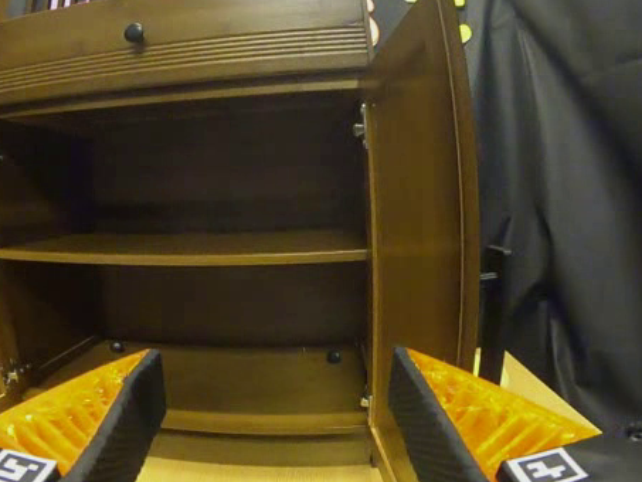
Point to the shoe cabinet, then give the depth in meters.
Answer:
(190,211), 0.834 meters

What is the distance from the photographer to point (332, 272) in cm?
89.7

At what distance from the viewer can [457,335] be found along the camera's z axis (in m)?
0.259

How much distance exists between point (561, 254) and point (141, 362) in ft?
3.634

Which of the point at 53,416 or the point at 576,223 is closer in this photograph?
the point at 53,416

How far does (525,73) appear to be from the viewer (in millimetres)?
1162

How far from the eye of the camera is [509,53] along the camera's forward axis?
1215mm

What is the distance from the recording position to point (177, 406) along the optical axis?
25.23 inches

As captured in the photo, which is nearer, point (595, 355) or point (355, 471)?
point (355, 471)

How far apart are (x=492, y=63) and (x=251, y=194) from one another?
0.948 meters

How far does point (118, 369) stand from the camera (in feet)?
0.431

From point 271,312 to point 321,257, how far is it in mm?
434

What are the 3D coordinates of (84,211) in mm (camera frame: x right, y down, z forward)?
(-465, -51, 815)

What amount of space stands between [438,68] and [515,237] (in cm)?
113.0

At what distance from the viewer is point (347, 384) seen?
72.6 centimetres

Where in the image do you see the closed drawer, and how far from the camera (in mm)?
(176,34), 481 mm

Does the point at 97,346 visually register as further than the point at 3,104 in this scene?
Yes

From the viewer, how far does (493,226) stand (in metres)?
1.275

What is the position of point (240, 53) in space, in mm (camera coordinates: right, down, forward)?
(-93, -247, 484)
